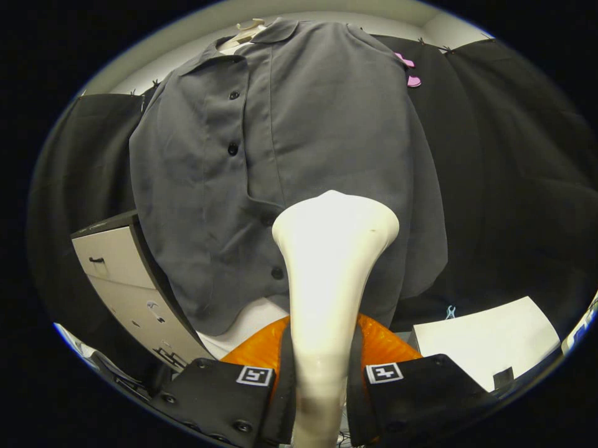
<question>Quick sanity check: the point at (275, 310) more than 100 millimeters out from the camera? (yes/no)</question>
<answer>yes</answer>
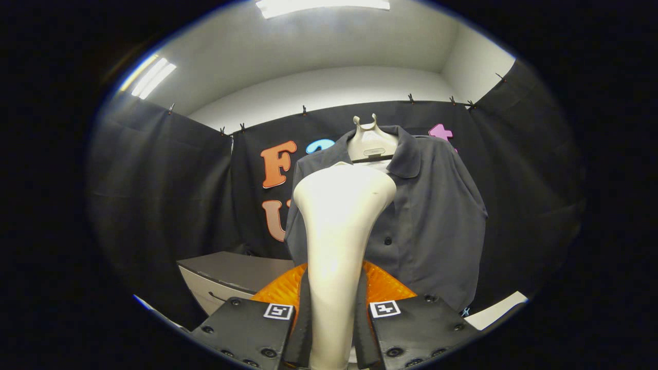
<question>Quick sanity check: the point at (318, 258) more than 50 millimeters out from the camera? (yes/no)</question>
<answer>yes</answer>
